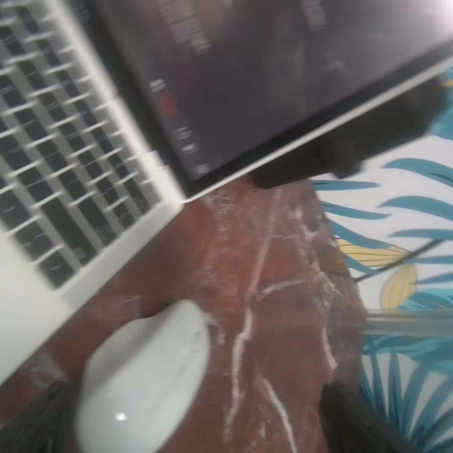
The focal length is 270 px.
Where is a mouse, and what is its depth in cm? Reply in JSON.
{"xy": [144, 373], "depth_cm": 16.7}
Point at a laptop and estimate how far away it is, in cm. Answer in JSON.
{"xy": [22, 130], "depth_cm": 15.8}
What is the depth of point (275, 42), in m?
0.171
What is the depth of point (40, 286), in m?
0.150
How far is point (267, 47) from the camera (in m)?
0.173
